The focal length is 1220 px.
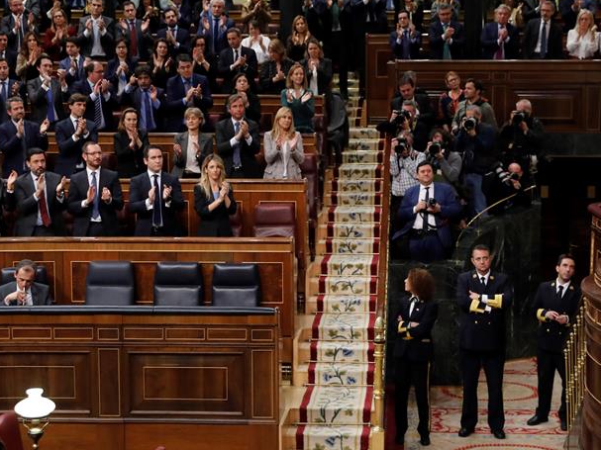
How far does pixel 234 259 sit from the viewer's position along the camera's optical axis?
8.48 m

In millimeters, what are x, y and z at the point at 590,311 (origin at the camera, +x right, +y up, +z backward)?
(1395, -414, -5843)

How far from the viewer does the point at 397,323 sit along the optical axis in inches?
324

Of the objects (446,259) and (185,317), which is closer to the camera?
(185,317)

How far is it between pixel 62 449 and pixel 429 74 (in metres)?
6.22

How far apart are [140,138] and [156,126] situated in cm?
112

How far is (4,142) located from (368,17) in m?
5.01

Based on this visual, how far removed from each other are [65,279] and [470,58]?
607 cm

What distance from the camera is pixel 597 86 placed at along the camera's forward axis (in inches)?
487

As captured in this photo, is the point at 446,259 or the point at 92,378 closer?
the point at 92,378

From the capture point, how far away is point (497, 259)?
33.9 ft

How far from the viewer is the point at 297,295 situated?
30.4 feet

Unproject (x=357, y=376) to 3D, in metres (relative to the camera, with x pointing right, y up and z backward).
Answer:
(0.40, -1.06, -8.53)

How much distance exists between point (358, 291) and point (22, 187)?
106 inches

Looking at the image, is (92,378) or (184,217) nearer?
(92,378)

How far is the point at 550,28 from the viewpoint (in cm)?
1255

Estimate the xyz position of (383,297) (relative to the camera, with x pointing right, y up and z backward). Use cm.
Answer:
(58, -51, -858)

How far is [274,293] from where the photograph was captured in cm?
847

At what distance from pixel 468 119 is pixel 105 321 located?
4.16 metres

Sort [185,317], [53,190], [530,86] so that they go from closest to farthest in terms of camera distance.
[185,317] < [53,190] < [530,86]

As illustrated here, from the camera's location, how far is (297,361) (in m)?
8.65

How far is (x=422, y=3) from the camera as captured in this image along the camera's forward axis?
14.3 metres

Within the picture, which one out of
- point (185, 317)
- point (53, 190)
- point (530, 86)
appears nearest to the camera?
point (185, 317)
